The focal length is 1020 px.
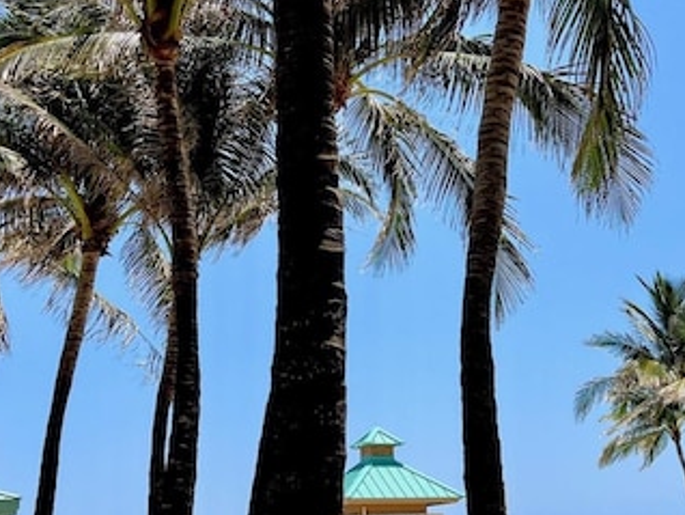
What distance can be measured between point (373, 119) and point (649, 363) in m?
22.5

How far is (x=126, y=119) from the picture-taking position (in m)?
14.7

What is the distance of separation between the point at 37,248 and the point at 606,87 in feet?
39.3

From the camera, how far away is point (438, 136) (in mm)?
14041

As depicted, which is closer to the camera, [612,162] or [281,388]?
[281,388]

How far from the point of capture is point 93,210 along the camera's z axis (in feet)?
53.6

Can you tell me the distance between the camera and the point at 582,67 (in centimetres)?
1014

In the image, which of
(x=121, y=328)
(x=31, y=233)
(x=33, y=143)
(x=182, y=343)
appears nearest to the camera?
(x=182, y=343)

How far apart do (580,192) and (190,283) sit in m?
4.46

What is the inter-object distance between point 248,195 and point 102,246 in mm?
3335

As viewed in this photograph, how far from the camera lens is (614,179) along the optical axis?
11221 millimetres

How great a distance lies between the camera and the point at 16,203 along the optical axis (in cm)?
1737

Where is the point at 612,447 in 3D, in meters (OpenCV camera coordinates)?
(10.62, 7.44, 39.45)

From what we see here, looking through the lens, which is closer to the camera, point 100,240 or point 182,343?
point 182,343

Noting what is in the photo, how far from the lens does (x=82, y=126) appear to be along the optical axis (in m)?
14.3

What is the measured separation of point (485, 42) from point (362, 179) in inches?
150

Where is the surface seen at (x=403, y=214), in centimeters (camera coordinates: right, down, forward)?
(96, -67, 1579)

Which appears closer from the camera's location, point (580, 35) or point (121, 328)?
point (580, 35)

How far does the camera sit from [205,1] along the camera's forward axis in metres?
11.6

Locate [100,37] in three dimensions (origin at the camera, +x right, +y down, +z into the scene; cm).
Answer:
(-290, -264, 1237)

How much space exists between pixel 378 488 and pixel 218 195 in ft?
46.5

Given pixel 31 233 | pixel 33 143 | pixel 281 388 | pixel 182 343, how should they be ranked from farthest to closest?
1. pixel 31 233
2. pixel 33 143
3. pixel 182 343
4. pixel 281 388

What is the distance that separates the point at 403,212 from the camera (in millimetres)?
15769
